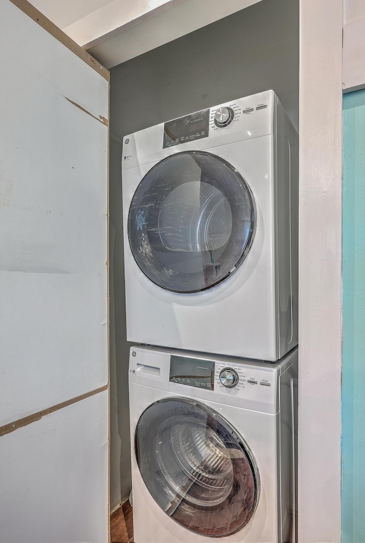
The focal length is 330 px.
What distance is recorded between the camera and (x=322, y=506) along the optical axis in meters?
0.76

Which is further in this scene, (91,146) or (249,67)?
(249,67)

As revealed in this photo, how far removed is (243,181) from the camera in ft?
3.84

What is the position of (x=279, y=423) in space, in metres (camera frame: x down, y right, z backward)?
(0.51, 0.32, -1.12)

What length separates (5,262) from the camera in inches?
39.2

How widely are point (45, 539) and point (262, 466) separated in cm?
76

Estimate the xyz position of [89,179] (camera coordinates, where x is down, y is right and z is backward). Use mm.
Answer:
(-366, -371, -1334)

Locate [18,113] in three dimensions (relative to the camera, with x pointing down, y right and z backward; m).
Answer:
(-0.49, -0.51, -1.03)

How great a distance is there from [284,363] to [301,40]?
3.17ft

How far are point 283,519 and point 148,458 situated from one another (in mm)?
541

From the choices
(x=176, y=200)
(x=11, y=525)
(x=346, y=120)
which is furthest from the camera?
(x=176, y=200)

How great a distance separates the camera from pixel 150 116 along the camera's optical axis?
207cm

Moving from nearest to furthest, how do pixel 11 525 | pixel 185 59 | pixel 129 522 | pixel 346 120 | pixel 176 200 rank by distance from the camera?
1. pixel 346 120
2. pixel 11 525
3. pixel 176 200
4. pixel 129 522
5. pixel 185 59

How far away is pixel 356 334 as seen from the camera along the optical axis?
74cm

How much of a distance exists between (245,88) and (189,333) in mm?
1431

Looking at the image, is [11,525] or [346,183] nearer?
[346,183]

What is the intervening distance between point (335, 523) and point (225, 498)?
0.56m

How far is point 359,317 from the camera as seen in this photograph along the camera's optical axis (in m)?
0.73

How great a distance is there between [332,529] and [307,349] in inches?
15.9

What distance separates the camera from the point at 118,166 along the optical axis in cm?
180

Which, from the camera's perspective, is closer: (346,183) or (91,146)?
(346,183)

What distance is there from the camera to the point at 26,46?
41.6 inches

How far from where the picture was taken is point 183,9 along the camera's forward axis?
1.22 meters
